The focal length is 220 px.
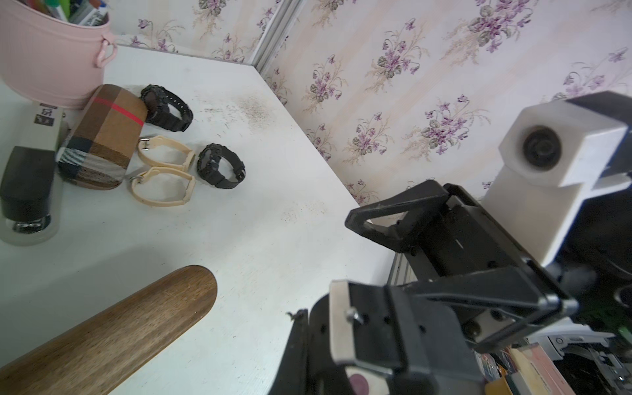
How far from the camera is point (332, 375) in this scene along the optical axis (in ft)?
0.20

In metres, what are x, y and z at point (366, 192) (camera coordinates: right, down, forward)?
(0.182, -0.008, 0.743)

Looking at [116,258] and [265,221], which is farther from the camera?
[265,221]

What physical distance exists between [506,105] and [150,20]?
0.81 meters

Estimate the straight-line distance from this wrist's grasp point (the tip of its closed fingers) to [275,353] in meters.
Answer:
0.27

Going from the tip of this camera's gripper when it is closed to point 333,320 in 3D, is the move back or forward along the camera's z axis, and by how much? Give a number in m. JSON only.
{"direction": "back", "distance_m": 0.026}

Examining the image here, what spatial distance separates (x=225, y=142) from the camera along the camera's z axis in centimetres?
45.6

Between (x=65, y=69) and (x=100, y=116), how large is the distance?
56 millimetres

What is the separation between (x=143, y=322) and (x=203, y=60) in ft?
1.87

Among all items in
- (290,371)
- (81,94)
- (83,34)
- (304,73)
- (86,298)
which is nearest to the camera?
(290,371)

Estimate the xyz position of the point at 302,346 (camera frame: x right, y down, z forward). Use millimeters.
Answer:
(-3, 46, 72)

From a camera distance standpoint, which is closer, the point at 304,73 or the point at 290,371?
the point at 290,371

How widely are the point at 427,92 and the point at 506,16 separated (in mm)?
192

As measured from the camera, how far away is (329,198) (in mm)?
595

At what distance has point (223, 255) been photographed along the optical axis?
33.3 cm

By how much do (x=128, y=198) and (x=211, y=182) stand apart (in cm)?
10.9

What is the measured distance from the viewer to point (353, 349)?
0.06m

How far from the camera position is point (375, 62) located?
2.017 feet

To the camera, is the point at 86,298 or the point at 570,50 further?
the point at 570,50

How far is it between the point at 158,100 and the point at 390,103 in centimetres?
55.4

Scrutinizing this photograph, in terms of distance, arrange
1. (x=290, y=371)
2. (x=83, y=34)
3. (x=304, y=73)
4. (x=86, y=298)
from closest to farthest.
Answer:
(x=290, y=371)
(x=86, y=298)
(x=83, y=34)
(x=304, y=73)

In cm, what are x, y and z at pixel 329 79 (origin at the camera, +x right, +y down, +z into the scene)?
(5.4, -33.2, 68.4)

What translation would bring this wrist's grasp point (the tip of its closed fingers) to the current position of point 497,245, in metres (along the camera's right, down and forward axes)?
(0.113, -0.021, 0.040)

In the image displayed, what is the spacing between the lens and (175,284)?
201 mm

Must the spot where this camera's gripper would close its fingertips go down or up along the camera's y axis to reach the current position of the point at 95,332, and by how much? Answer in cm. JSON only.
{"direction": "down", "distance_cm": 4.0}

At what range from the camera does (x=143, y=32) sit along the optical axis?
45.7 cm

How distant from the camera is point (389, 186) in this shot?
705 millimetres
